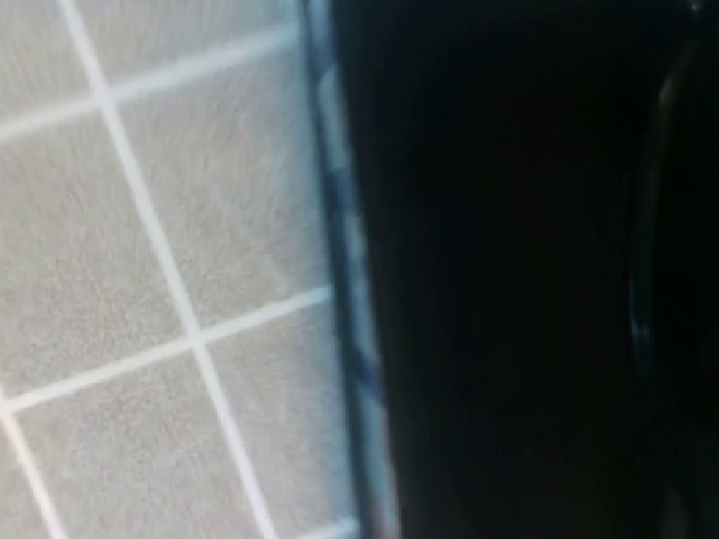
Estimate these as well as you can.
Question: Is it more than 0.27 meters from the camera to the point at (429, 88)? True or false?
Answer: false

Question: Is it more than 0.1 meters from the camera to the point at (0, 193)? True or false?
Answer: true

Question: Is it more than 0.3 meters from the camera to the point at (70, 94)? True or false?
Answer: false

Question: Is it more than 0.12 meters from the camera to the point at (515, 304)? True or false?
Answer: true

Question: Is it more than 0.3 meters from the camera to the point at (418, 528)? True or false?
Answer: false

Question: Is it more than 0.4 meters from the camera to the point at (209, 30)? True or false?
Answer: false

